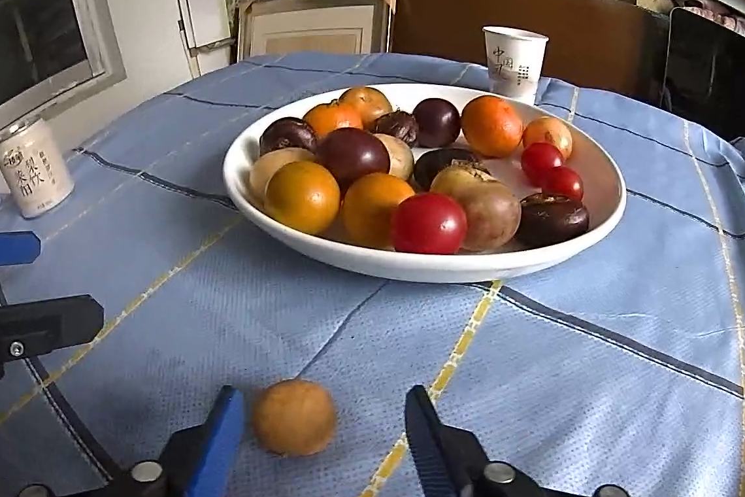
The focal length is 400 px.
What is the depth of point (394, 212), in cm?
16.1
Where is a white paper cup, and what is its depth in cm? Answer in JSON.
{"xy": [513, 52], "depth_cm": 32.5}
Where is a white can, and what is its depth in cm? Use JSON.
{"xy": [30, 161], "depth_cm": 27.6}
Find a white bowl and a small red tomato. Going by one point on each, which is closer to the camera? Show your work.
White bowl: at (600, 176), depth ≈ 20.4 cm
Small red tomato: at (429, 223), depth ≈ 15.1 cm
Depths: 15.1 < 20.4
Answer: small red tomato
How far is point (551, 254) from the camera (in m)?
0.14
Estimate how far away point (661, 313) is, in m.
0.16
